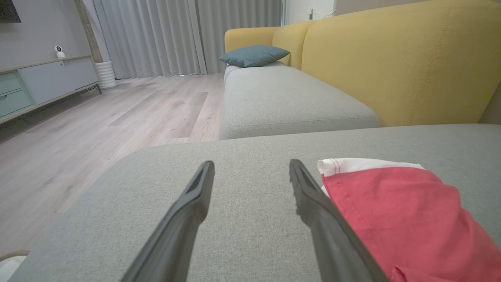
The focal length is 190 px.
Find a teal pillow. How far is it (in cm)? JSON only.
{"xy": [256, 55], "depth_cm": 158.3}
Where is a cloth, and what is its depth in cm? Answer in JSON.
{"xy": [427, 242], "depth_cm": 15.2}
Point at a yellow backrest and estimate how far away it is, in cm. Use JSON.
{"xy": [409, 56], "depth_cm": 56.5}
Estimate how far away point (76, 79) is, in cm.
211.3
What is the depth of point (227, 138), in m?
0.64
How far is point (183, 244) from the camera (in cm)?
6.4
